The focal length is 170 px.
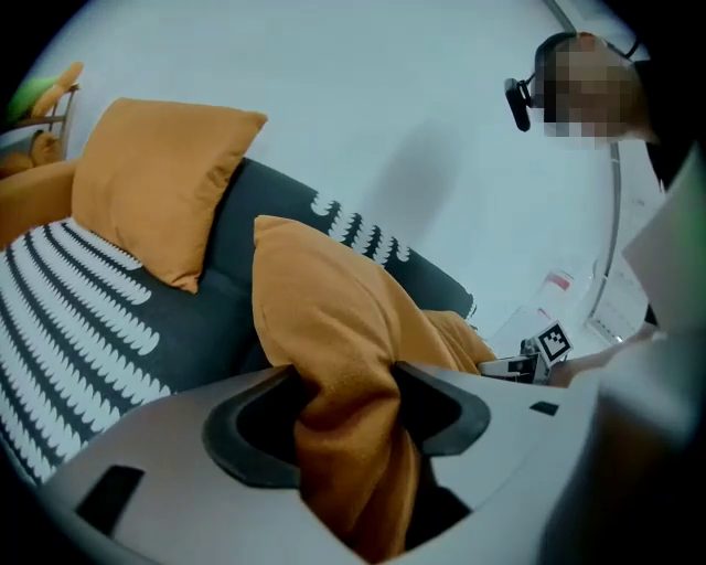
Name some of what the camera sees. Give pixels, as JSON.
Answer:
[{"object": "cushion", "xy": [156, 189]}]

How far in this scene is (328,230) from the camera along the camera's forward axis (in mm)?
399

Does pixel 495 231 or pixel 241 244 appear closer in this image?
pixel 241 244

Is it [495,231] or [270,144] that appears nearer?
[270,144]

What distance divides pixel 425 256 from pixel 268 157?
56.2cm

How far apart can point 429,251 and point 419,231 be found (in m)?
0.09

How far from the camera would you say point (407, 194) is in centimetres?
43.7

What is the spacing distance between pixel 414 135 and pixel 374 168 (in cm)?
15.4

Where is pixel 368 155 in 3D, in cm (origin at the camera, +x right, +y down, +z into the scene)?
(5.2, -33.8, 37.5)

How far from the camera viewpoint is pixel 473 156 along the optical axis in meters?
0.38

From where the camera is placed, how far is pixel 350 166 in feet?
1.27

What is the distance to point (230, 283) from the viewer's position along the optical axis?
0.36 metres

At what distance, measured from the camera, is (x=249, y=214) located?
0.34 m

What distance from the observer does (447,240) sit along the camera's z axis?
0.52m

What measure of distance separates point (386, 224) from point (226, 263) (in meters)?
0.45

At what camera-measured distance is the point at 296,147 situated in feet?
1.14

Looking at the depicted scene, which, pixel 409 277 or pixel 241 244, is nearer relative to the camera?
pixel 241 244

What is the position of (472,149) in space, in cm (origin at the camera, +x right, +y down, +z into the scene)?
(38.9, -42.2, 36.9)
